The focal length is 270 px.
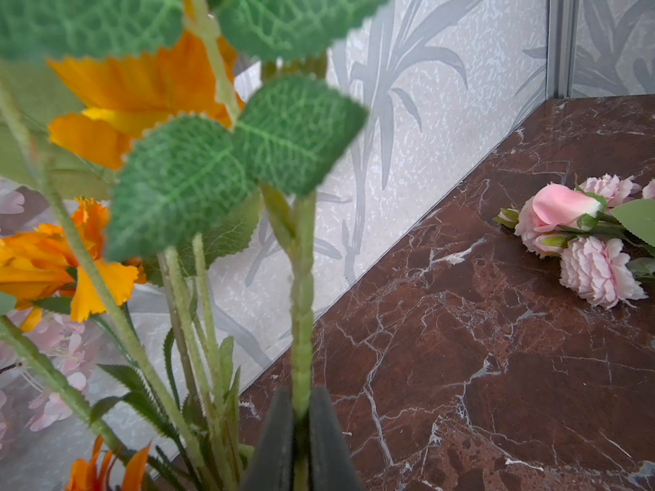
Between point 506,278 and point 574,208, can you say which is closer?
point 574,208

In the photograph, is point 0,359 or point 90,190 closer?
point 90,190

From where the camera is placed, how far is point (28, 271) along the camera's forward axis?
0.340 ft

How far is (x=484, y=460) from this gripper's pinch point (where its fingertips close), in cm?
27.8

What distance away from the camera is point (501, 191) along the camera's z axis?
0.504 m

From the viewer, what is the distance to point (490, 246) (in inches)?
17.23

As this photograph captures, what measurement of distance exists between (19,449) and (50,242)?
1.330 feet

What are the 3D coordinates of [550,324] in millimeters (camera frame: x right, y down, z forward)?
(249, 84, 336)

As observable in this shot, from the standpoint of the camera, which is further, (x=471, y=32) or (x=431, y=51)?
(x=471, y=32)

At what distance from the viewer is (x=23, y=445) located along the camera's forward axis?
30.3 centimetres

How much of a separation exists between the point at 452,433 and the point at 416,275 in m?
0.208

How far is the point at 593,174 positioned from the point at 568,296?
223 millimetres

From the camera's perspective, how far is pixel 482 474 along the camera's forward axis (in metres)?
0.270

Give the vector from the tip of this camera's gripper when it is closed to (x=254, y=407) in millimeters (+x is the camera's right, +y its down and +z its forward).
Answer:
(-103, 178, 309)

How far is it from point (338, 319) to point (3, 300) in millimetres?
396

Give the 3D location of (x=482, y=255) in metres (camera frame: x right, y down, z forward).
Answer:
(0.227, 0.014, 0.433)

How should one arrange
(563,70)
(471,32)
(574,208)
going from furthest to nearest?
1. (563,70)
2. (471,32)
3. (574,208)

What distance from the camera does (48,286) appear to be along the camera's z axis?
0.111 meters

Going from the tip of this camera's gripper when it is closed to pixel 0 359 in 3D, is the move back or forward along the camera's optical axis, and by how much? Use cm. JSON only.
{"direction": "forward", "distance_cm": 11.5}

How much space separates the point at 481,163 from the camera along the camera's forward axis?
578mm

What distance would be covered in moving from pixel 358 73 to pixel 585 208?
0.312 metres

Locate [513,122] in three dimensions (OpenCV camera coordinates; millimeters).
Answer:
(386, -243, 617)

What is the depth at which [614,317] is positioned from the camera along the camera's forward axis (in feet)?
1.045

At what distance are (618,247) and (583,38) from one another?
527 millimetres

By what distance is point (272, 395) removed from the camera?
16.01 inches

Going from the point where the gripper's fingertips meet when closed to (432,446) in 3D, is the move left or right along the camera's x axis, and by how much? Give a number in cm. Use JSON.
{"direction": "right", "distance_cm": 11.6}

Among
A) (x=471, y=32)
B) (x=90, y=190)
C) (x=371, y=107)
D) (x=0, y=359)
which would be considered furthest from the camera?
(x=471, y=32)
